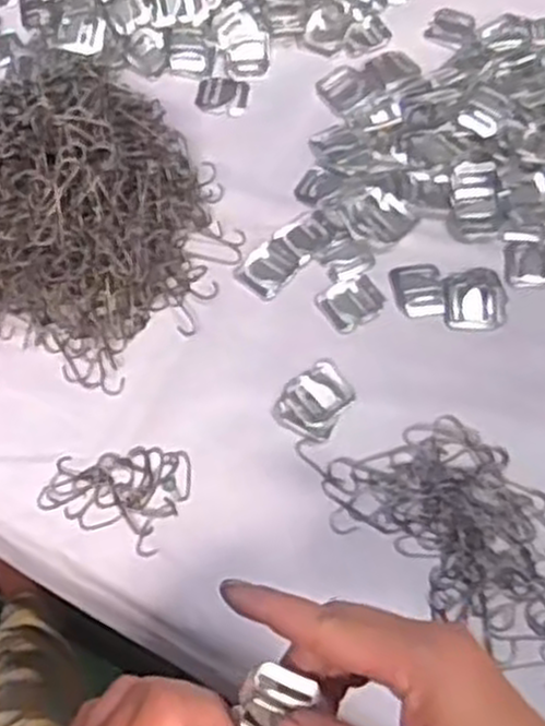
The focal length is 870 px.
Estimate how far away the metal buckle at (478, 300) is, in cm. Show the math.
Opposite edges: (475, 268), (475, 332)
Actual span ≈ 4.0 cm
Apparent span = 332 − 268 = 64 px
Distance = focal length × actual span ÷ apparent span = 870 × 4.0 ÷ 64 = 54.4 cm
